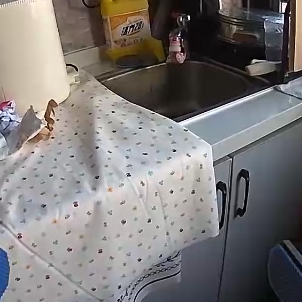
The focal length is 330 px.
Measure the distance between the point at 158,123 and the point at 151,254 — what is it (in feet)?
0.755

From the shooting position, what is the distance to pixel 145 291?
62.3 centimetres

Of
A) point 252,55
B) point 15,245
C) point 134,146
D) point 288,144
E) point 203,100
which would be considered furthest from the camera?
point 203,100

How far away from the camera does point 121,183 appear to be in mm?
467

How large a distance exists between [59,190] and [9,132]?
232 mm

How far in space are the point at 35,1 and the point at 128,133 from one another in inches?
13.34

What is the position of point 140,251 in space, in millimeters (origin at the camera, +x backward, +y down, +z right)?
(-514, 162, -16)

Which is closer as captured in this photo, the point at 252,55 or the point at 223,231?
the point at 223,231

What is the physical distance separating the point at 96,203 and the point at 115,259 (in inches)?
4.02

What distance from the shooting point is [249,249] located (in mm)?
820

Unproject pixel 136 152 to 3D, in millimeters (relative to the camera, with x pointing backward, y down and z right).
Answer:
(-527, 2, -24)

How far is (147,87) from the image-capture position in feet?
3.015

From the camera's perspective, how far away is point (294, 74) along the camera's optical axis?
72.5cm

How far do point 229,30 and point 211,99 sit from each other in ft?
0.642

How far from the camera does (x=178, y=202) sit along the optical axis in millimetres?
526

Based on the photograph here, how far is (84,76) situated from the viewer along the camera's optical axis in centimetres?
83.9

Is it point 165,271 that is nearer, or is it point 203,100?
point 165,271

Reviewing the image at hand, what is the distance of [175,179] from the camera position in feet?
1.661

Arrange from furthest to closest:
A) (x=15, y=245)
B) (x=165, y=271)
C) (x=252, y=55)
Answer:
1. (x=252, y=55)
2. (x=165, y=271)
3. (x=15, y=245)

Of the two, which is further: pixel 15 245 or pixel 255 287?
pixel 255 287

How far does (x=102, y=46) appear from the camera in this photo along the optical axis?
0.971 m

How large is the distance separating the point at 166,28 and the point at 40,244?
814 mm

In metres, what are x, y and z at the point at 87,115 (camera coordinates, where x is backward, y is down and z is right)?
(-0.633, -0.069, -0.124)
